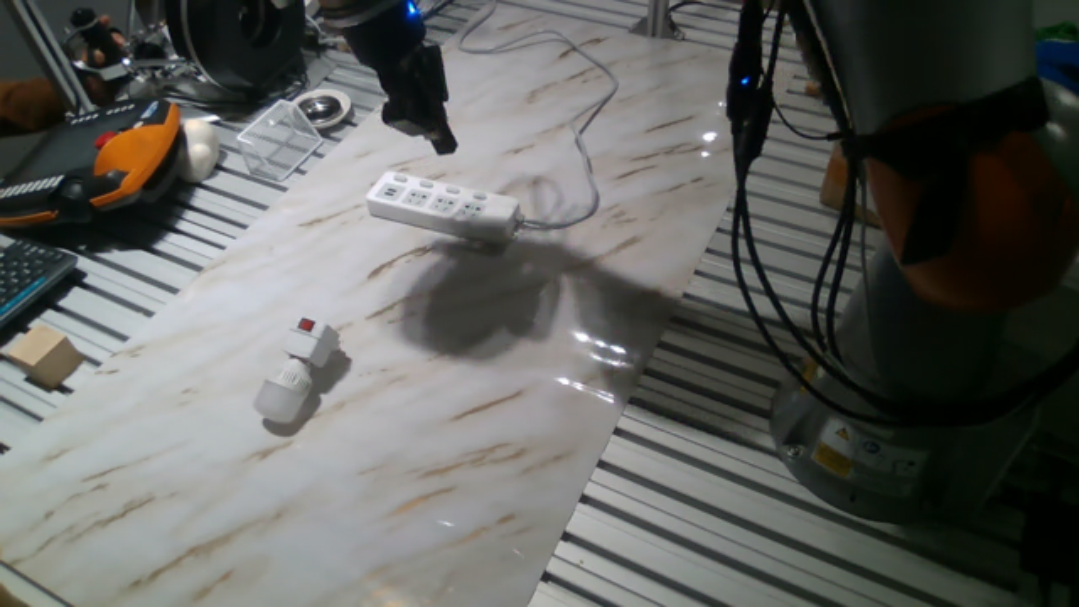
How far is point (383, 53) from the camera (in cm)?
73.0
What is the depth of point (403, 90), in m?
0.76
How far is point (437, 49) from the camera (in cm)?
82.1
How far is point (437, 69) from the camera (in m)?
0.82
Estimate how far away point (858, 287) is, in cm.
69.5
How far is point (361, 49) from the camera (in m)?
0.73
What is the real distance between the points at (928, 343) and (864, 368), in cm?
5.5
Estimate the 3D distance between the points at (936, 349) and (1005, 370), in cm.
6.5
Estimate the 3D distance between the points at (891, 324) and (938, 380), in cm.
5.9
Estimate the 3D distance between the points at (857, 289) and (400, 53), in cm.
47.5
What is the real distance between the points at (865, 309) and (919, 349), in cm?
5.6
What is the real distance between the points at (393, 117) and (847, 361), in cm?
48.0
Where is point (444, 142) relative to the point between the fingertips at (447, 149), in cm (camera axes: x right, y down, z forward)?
-0.1, -0.3, -2.1
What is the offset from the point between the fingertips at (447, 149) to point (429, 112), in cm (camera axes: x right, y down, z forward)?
-1.3, -2.7, -5.5
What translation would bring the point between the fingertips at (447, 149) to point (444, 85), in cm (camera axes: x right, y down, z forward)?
-0.1, -6.4, -2.2
